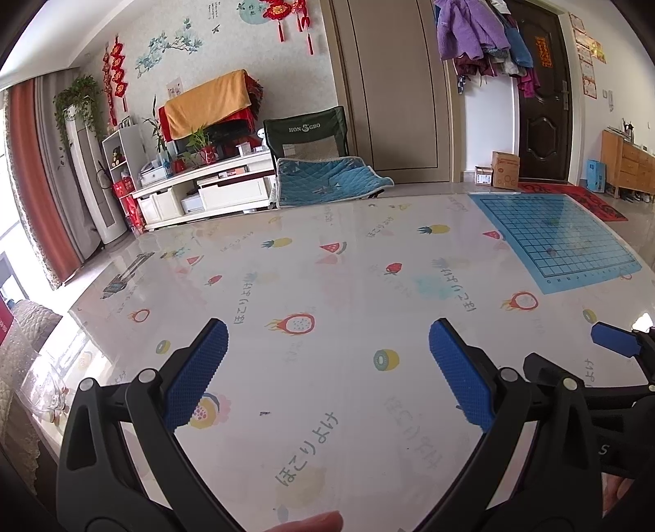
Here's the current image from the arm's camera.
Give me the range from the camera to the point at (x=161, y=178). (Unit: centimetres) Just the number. 183.0
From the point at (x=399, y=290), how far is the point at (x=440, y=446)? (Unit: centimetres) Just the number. 19.8
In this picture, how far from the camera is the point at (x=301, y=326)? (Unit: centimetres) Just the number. 28.6
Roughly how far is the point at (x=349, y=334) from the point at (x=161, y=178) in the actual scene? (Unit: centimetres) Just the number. 232.1
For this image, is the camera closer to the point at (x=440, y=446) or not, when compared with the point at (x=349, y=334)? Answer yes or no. yes
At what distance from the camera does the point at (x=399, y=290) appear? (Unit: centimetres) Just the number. 31.0
